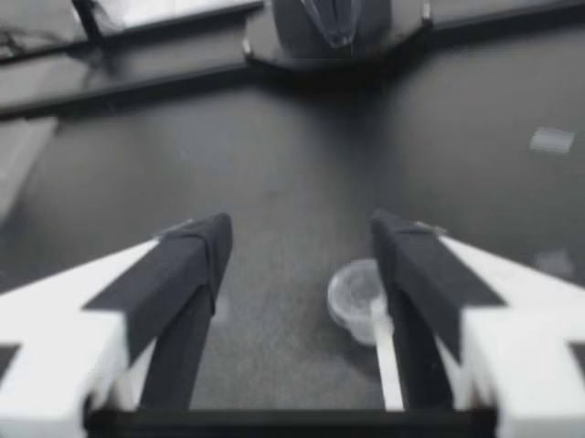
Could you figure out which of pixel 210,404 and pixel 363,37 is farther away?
pixel 363,37

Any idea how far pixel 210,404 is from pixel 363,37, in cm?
41.1 cm

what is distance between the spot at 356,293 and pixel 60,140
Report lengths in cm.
42.9 cm

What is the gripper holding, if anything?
Nothing clearly; its fingers are apart

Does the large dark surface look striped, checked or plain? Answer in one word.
Plain

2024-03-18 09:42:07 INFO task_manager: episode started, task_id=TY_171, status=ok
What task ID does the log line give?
TY_171

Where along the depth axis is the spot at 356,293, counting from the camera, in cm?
33.0 cm

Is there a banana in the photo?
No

